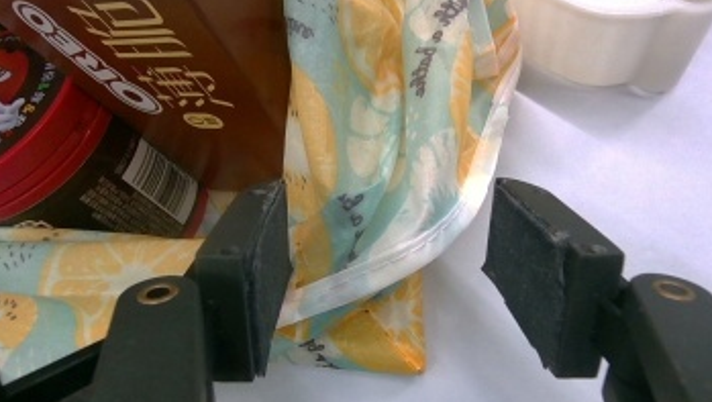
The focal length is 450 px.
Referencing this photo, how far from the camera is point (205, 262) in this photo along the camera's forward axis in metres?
0.07

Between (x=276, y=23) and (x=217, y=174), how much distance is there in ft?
0.22

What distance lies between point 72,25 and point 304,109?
54 mm

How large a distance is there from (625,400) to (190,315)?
6.5 cm

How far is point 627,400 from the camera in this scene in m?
0.07

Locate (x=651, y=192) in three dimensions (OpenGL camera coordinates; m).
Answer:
(0.096, 0.003, -0.141)

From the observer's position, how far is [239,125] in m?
0.13

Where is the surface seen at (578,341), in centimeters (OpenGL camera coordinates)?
(3.8, -2.4, -7.5)

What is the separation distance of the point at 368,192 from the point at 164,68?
0.191 ft

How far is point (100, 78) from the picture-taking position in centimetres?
11.6

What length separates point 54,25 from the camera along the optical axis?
0.10 m

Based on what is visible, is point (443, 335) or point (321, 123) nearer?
point (321, 123)

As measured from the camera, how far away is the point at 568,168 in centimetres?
15.3

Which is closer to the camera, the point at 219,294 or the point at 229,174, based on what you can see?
the point at 219,294

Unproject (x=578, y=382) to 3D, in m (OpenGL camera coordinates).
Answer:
(0.062, -0.050, -0.121)

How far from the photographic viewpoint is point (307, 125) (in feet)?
0.36

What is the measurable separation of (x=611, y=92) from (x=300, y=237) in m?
0.13

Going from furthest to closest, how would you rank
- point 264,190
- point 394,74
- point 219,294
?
point 394,74 → point 264,190 → point 219,294

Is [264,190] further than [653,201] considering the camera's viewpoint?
No

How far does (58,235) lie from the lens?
0.13m

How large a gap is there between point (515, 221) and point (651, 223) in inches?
3.12

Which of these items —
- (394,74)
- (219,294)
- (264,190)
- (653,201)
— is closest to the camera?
(219,294)

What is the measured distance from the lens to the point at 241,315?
7.1cm
